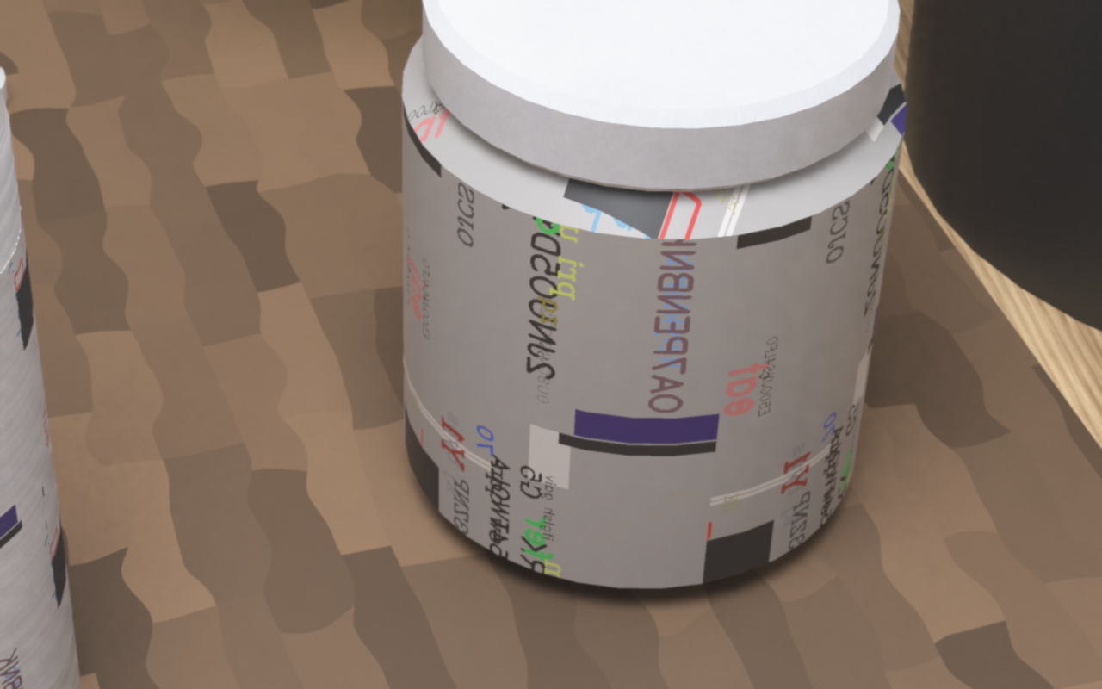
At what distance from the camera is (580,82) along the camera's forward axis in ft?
1.206

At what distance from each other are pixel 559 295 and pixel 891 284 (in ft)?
0.438

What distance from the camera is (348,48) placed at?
0.559m

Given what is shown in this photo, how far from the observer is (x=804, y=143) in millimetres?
372

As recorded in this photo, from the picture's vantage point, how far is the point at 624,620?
1.379 ft

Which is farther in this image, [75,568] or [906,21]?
[906,21]

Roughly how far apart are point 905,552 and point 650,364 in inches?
3.00

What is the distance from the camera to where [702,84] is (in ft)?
1.208

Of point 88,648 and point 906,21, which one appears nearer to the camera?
point 88,648

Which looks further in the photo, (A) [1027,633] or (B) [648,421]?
(A) [1027,633]

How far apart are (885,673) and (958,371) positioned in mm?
84

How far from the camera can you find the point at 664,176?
1.207 feet

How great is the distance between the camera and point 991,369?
0.477 metres

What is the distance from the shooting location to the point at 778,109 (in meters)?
0.366

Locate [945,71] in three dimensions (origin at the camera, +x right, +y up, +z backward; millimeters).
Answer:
(81, 56, -501)

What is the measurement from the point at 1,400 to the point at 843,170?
133 millimetres

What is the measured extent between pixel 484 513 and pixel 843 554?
0.066 m

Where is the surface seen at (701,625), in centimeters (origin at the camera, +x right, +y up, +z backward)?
(2.6, -4.8, -42.0)

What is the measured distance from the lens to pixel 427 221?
0.396 metres

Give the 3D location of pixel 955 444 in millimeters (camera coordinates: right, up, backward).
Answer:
(76, -19, -459)

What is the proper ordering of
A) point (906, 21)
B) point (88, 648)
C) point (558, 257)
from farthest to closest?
point (906, 21), point (88, 648), point (558, 257)

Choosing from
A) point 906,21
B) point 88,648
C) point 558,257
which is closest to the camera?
point 558,257
